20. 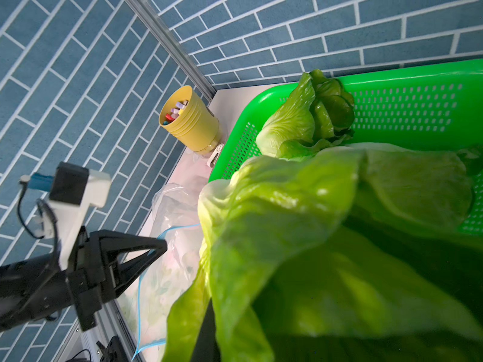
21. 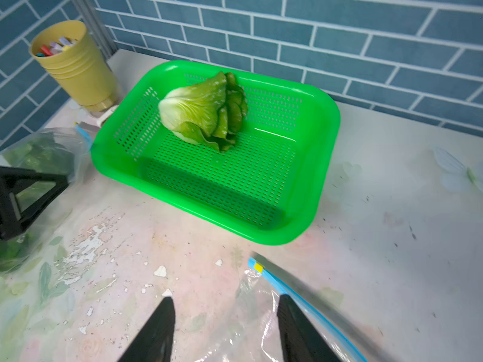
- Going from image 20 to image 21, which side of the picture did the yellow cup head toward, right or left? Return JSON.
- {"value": "left"}
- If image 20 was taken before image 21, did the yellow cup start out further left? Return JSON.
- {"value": "no"}
